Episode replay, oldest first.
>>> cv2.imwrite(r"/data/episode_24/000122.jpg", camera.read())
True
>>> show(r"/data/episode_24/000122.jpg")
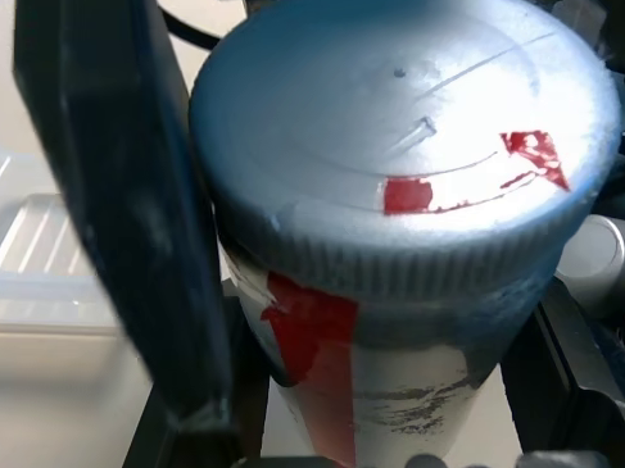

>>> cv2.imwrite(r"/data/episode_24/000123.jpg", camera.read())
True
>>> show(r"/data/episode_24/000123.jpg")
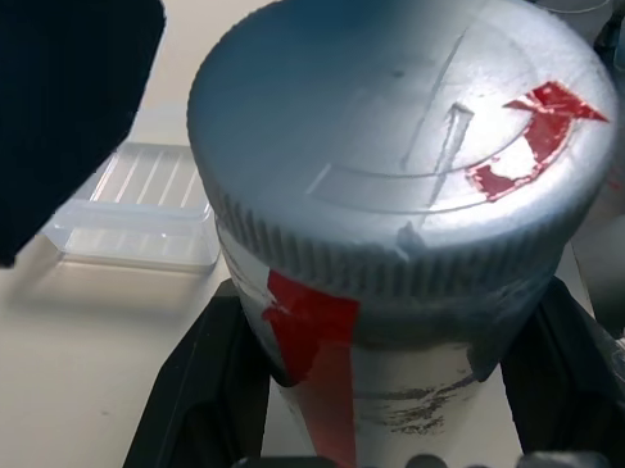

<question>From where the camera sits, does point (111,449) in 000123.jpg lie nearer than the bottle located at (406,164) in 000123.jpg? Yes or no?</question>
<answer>no</answer>
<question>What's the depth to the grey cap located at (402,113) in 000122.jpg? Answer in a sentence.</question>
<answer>It's 7.1 cm away.</answer>
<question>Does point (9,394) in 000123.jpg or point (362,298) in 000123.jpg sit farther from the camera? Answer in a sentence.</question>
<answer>That would be point (9,394) in 000123.jpg.</answer>
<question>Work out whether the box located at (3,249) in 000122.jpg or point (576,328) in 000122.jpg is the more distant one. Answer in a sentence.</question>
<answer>The box located at (3,249) in 000122.jpg is further away.</answer>
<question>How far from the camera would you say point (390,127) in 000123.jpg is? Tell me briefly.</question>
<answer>Close to 6.5 cm.</answer>
